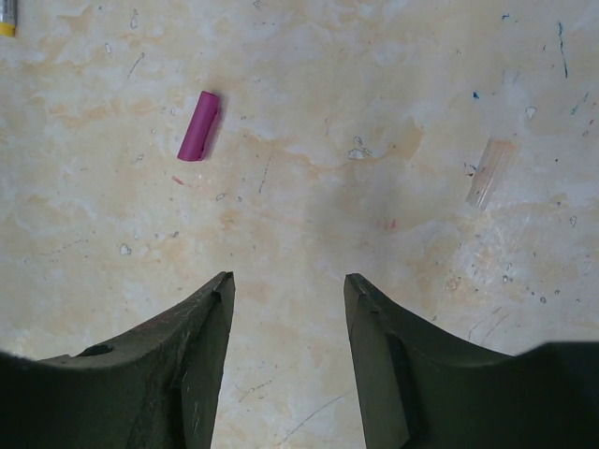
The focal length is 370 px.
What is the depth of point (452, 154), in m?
0.184
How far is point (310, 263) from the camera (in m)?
0.217
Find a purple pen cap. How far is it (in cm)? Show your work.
Pixel: (200, 133)
Endpoints: (190, 161), (215, 95)
Apparent size = sqrt((215 - 190)^2 + (161 - 95)^2) = 71 px
Actual size ≈ 4.0 cm
Depth = focal length * actual size / apparent size = 370 * 4.0 / 71 = 20.8 cm
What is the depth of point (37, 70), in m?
0.242
